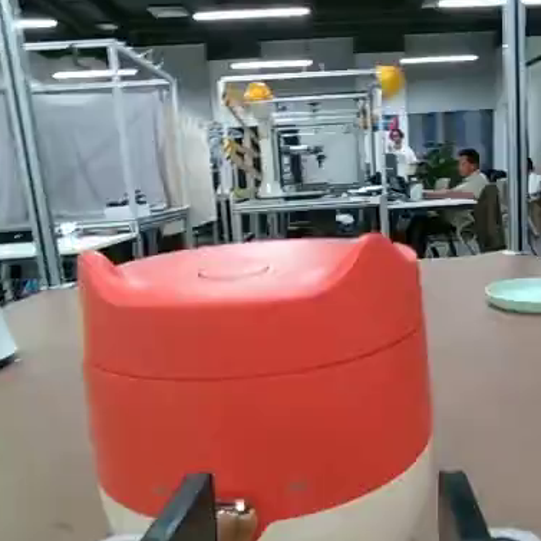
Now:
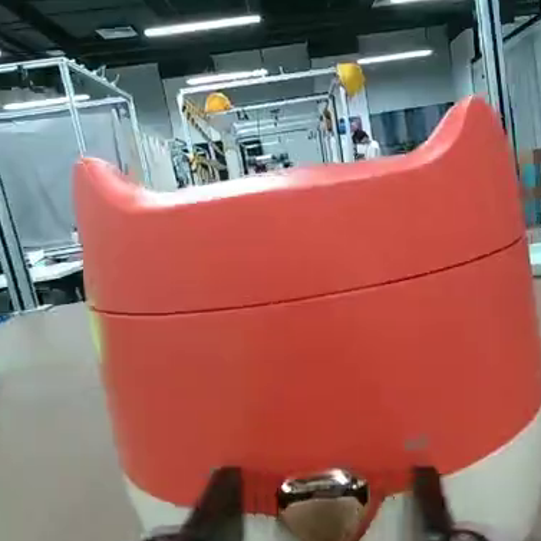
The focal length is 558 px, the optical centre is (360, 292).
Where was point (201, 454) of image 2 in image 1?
[151, 473]
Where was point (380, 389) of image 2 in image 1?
[277, 445]
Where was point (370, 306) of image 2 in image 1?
[274, 388]
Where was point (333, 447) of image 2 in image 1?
[240, 481]
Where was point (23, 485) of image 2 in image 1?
[32, 460]
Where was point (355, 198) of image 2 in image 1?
[268, 315]
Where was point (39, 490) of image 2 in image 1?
[44, 465]
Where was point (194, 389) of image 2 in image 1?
[150, 429]
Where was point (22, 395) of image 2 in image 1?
[39, 374]
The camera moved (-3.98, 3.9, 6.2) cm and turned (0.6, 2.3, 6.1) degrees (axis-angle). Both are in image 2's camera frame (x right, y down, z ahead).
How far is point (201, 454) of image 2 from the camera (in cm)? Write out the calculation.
In image 1: (151, 473)
Lens distortion: small
Without the rotation = (151, 473) rotated by (-0.6, -2.3, -6.1) degrees = (146, 505)
Shift in x = 146 - 201 = -55 px
Pixels from centre = 146 - 360 = -214 px
Depth = (focal length · move right - pixels from centre · move ahead) / shift = (558 · (-3.98) - (-214) · 6.2) / (-55) = (-2220.84 - (-1326.8)) / (-55) = -894.04 / (-55) = 16.3 cm
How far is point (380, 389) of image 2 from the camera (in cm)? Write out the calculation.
In image 1: (277, 445)
Lens distortion: small
Without the rotation = (277, 445) rotated by (-0.6, -2.3, -6.1) degrees = (271, 462)
Shift in x = 271 - 380 = -109 px
Pixels from centre = 271 - 360 = -89 px
Depth = (focal length · move right - pixels from centre · move ahead) / shift = (558 · (-3.98) - (-89) · 6.2) / (-109) = (-2220.84 - (-551.8)) / (-109) = -1669.04 / (-109) = 15.3 cm
